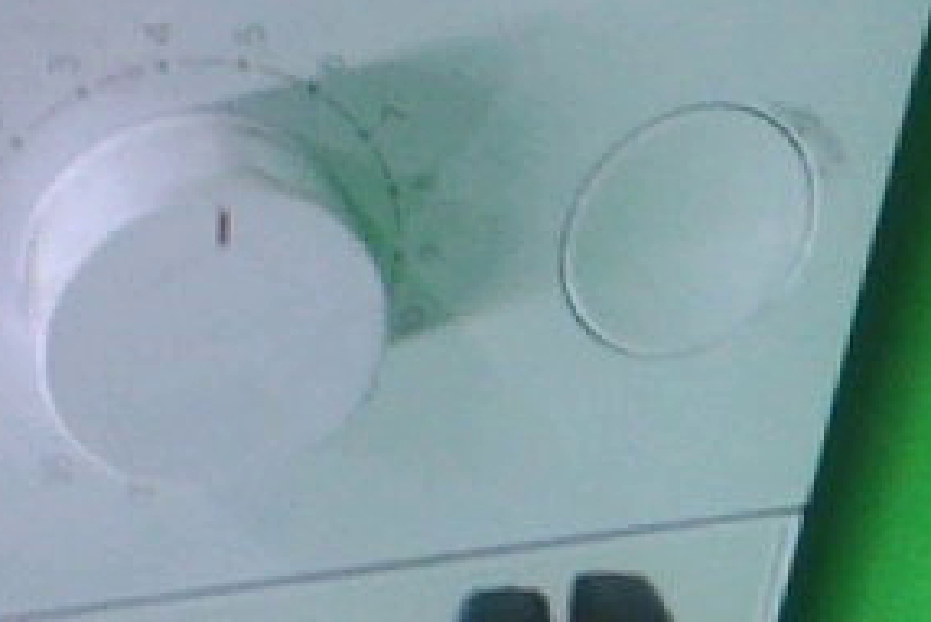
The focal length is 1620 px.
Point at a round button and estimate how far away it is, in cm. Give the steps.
Position in the image: (688, 229)
Edge pixels: (566, 291), (811, 168)
Apparent size = √((811 − 566)² + (291 − 168)²) = 274 px
Physical size ≈ 3.3 cm
Depth = focal length × physical size ÷ apparent size = 1620 × 3.3 ÷ 274 = 19.5 cm
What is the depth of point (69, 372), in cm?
16.2
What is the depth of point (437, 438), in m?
0.198
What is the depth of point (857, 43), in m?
0.189
